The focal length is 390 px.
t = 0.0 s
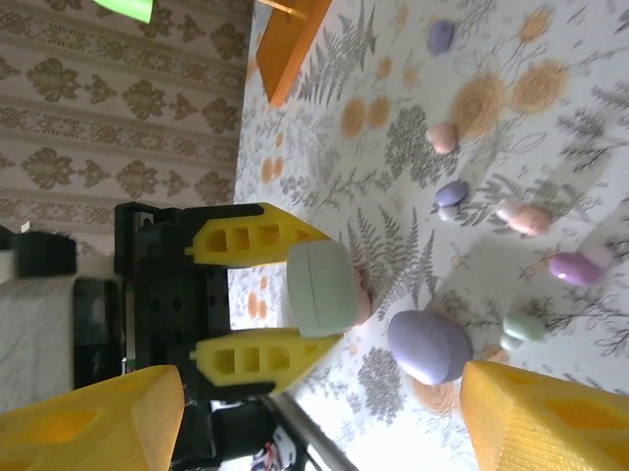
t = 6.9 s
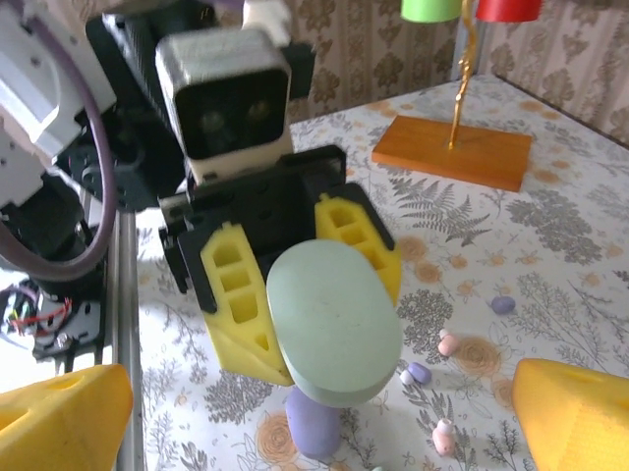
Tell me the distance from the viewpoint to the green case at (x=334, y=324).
~12.4 cm
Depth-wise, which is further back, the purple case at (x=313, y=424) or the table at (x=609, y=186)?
the table
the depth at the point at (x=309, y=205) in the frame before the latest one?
~45.0 cm
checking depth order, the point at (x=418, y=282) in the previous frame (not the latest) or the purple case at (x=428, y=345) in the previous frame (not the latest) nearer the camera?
the purple case at (x=428, y=345) in the previous frame (not the latest)
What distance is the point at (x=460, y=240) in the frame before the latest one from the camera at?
~26.0 cm
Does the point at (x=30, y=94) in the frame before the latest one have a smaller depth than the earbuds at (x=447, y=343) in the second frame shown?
no
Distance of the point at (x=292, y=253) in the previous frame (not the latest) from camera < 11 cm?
no
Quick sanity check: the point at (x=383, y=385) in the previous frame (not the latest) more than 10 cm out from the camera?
yes
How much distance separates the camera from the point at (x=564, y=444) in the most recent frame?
~7.6 cm
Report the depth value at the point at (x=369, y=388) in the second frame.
~11.6 cm
